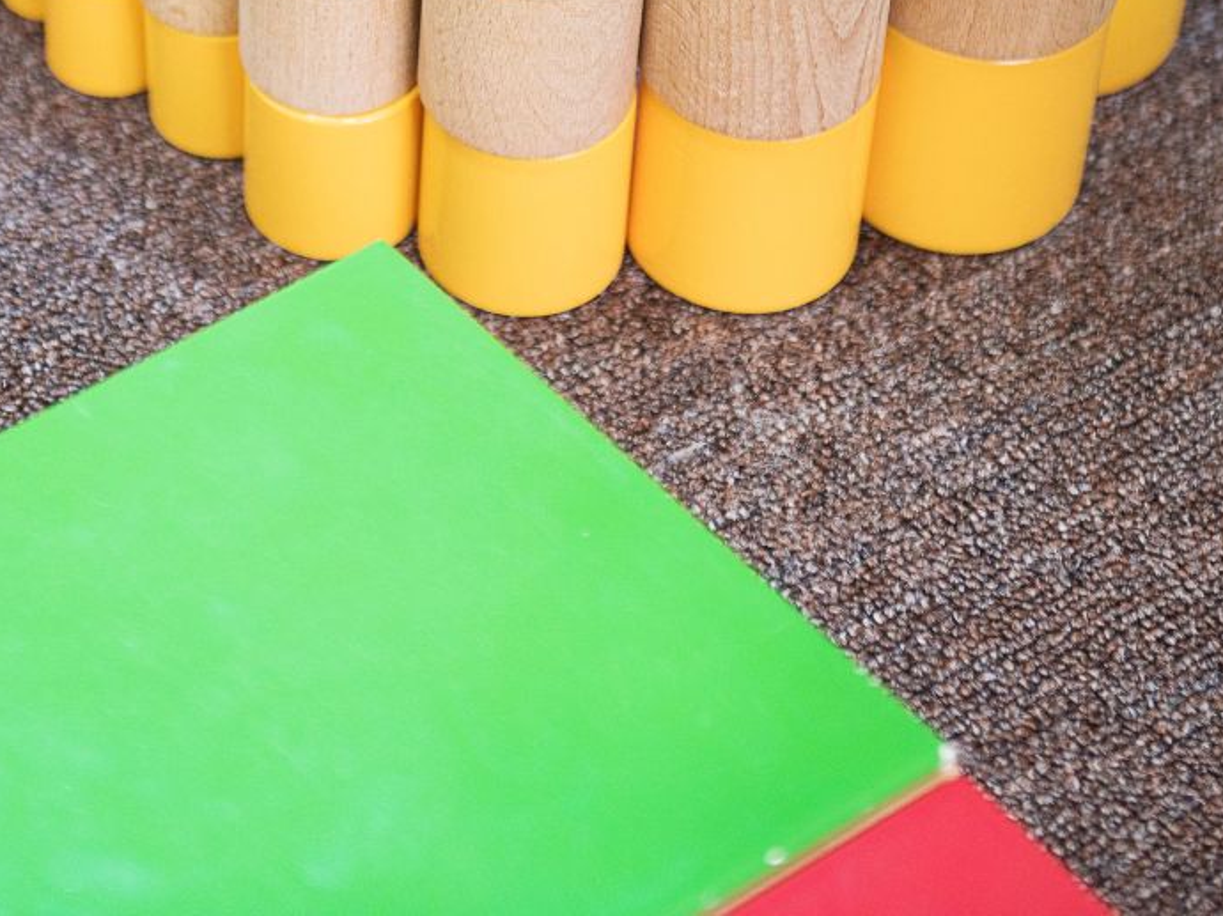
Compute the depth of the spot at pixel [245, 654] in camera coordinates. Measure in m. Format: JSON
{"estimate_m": 0.610}

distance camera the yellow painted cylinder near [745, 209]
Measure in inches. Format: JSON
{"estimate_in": 27.6}

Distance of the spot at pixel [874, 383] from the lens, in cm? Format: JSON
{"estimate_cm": 71.2}

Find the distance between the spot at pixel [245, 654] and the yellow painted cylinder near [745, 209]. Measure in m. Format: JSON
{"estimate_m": 0.147}

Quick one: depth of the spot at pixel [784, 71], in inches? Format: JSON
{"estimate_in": 26.6}

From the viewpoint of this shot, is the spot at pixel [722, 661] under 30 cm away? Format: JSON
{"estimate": false}

